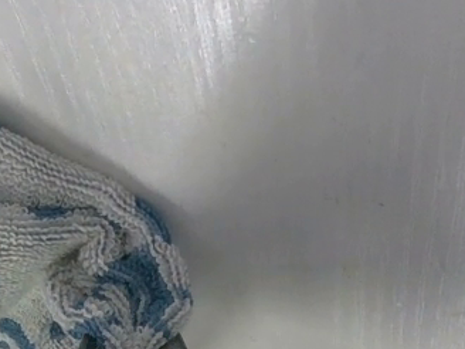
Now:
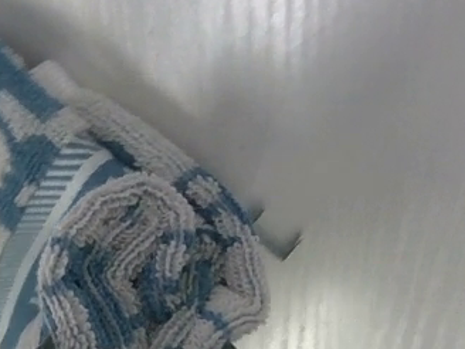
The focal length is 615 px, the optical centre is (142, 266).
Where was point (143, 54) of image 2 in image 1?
out of view
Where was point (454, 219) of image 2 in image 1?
[309, 204]
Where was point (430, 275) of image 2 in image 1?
[304, 259]
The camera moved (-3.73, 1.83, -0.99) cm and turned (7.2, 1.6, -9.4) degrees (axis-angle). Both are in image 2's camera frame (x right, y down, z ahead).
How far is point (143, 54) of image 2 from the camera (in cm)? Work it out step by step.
Same point in image 1: out of view, so can't triangulate
Estimated depth ≈ 14.3 cm
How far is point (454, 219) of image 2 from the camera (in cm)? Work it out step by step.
Same point in image 1: (309, 204)
Lens distortion: small
Corrected for the turn = (309, 204) rotated by (-7.2, -1.6, 9.4) degrees = (292, 308)
Disparity in x = 292 - 454 = -162 px
Pixels from centre = 292 - 142 = 150 px
Depth = (focal length × move right - pixels from centre × move ahead) / disparity = (615 × (-3.73) - 150 × (-0.99)) / (-162) = (-2293.95 - (-148.5)) / (-162) = -2145.45 / (-162) = 13.2 cm
